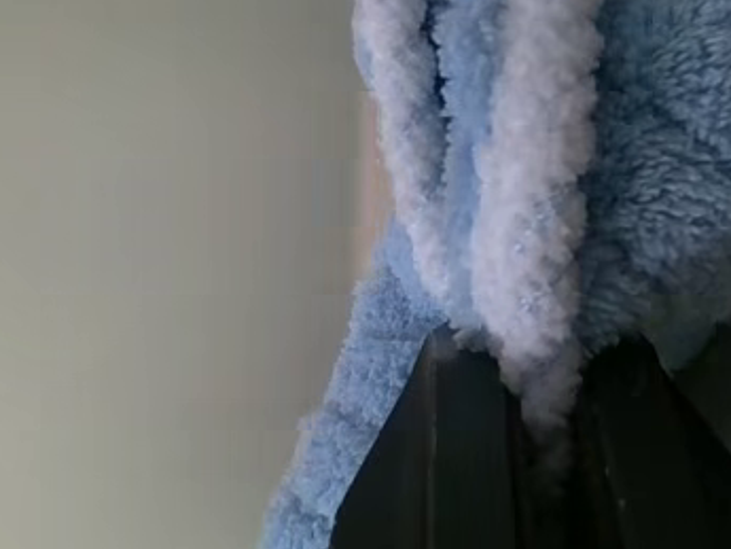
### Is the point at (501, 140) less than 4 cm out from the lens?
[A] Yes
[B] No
[B]

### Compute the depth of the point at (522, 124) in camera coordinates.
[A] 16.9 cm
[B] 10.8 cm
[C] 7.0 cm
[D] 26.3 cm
[C]

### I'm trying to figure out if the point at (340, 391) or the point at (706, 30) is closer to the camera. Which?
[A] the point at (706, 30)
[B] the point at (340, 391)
[A]

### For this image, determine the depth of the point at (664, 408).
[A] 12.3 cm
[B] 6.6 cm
[B]

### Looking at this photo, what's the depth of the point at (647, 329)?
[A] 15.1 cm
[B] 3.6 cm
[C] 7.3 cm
[C]

